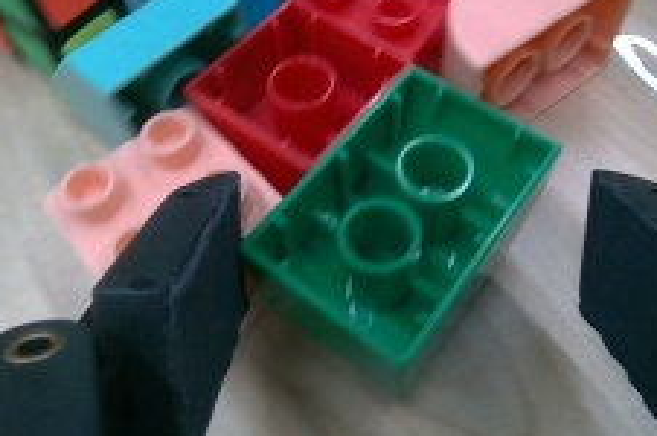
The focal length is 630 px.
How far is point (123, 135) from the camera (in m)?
0.12
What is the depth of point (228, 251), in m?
0.08
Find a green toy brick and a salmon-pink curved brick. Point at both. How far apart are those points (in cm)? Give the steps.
Green toy brick: at (341, 245), depth ≈ 8.0 cm
Salmon-pink curved brick: at (114, 190), depth ≈ 8.9 cm
Offset across the image ≈ 3.3 cm
Depth offset = 8.9 − 8.0 = 0.9 cm
Total distance = √(offset across the image² + depth offset²) = √(3.3² + 0.9²) = 3.4 cm
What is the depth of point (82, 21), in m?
0.14
